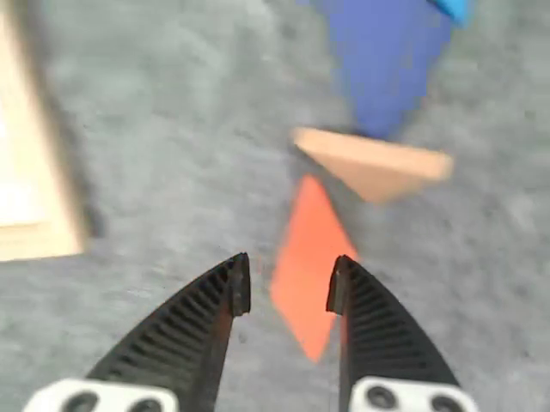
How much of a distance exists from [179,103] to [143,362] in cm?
8.1

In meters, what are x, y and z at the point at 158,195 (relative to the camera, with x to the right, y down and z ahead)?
(-0.045, -0.004, 0.139)

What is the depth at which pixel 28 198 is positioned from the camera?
0.135 m

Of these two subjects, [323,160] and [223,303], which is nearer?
[223,303]

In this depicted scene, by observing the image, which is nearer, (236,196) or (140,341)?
(140,341)

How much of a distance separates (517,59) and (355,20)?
0.189ft

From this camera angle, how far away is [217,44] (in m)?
0.122

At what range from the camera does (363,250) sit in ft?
0.490

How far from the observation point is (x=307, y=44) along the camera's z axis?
12.4 cm

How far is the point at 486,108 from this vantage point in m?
0.132

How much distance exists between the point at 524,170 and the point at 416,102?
49mm

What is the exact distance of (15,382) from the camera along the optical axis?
16.3 cm

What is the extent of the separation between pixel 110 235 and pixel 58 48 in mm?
64

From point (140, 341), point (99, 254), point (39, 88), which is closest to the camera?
point (140, 341)

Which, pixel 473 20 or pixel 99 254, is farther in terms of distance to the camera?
pixel 99 254

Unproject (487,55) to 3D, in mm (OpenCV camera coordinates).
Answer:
(66, -49, 127)

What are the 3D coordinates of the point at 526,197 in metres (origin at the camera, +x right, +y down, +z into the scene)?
(0.090, -0.003, 0.145)

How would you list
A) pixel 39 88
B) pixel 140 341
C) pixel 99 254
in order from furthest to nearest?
pixel 99 254, pixel 39 88, pixel 140 341

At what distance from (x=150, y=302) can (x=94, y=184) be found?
0.051 meters

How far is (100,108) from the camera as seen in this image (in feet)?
0.418

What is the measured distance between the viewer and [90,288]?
0.492ft

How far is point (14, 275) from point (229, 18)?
123 millimetres

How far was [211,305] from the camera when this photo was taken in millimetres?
102
